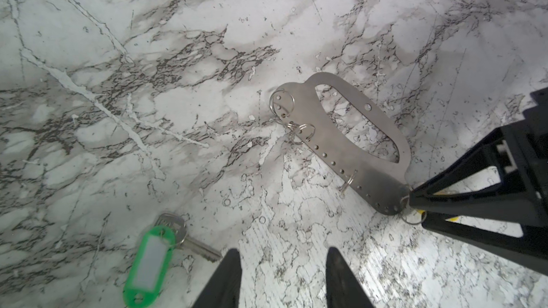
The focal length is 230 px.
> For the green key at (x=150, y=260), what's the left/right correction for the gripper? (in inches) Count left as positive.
3.5
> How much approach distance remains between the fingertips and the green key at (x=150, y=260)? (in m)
0.046
